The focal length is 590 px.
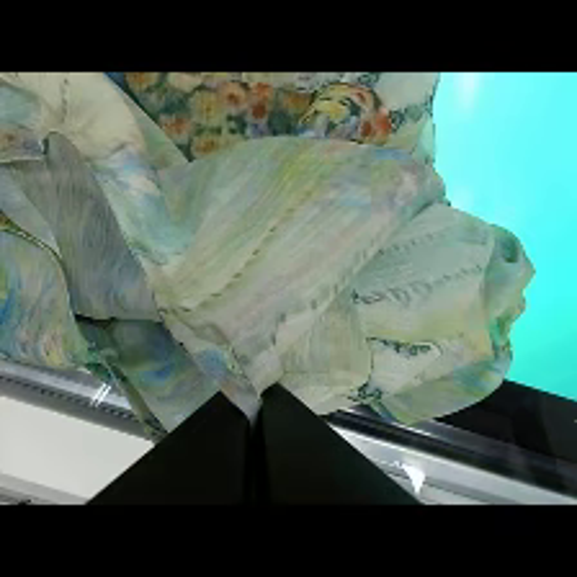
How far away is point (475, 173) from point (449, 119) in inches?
1.29

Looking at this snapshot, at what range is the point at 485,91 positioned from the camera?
312 mm

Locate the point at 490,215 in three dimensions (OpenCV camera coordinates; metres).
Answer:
(0.134, -0.058, 0.330)

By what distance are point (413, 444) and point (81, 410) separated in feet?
0.738

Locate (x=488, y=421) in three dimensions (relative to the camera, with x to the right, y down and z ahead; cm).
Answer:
(15.1, 6.5, 37.7)

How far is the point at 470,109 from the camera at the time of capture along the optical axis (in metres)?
0.316

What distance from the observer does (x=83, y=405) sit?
409 millimetres

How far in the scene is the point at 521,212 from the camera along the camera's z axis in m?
0.329

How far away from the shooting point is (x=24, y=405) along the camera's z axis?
0.413 m

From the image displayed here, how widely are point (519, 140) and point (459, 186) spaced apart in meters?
0.037

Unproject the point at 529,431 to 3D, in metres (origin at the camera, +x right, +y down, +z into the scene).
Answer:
(0.177, 0.072, 0.377)

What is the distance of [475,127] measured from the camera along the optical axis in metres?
0.318

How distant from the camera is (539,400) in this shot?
0.368 m

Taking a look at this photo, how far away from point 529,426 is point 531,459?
0.079 ft

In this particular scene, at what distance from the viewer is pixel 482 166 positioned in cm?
32.3

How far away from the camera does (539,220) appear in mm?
330

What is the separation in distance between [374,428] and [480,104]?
7.94 inches

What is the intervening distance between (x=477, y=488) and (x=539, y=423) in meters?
0.058
